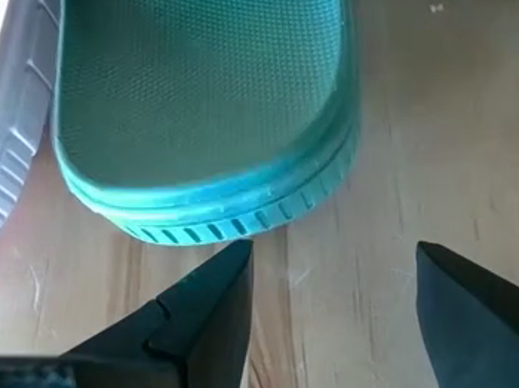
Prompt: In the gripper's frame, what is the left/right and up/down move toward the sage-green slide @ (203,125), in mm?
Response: 33 to the left, 29 up

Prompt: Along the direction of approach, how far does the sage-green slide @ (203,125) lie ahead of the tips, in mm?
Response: 15

